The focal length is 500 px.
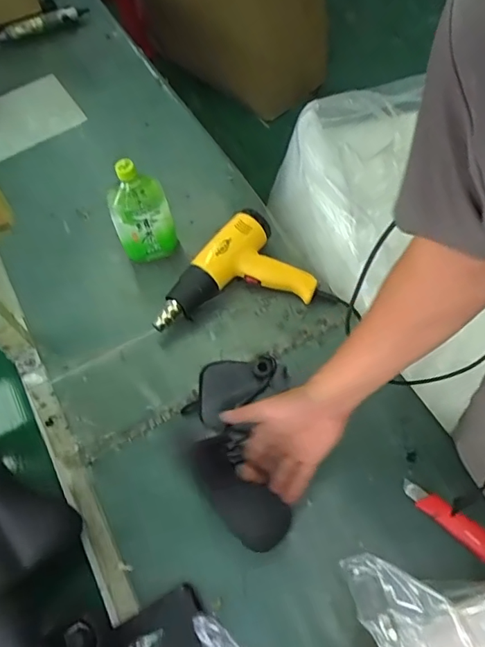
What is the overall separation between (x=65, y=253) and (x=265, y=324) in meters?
0.476

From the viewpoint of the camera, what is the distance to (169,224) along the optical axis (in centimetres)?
88.5

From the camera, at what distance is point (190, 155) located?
3.865ft

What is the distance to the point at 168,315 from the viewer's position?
0.835 metres

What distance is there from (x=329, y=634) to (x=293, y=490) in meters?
0.190

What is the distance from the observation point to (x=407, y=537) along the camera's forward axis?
68.9 cm

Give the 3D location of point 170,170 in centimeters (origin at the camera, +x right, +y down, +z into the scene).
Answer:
(-17.3, -36.8, 120.5)

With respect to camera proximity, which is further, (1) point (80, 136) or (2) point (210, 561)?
(1) point (80, 136)

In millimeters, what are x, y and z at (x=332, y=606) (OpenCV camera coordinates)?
(119, 375, 663)

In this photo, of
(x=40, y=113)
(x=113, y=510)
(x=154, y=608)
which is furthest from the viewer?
(x=40, y=113)

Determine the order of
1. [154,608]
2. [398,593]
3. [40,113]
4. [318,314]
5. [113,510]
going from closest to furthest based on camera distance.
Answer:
[398,593] → [154,608] → [113,510] → [318,314] → [40,113]

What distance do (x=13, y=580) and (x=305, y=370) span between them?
49.3 cm

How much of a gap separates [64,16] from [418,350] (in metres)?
1.295

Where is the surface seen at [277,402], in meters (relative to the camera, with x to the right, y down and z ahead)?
(0.044, 0.099, 0.627)

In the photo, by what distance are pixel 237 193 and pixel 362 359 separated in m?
0.611

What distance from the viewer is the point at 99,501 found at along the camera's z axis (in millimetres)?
748

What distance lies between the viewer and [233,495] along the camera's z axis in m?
0.630

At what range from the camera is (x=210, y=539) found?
70.6 cm

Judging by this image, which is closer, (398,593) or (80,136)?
(398,593)

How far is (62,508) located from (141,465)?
4.93 inches

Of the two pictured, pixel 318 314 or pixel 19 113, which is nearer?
pixel 318 314

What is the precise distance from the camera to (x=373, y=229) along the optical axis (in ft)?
2.923

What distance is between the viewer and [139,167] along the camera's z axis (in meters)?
1.230
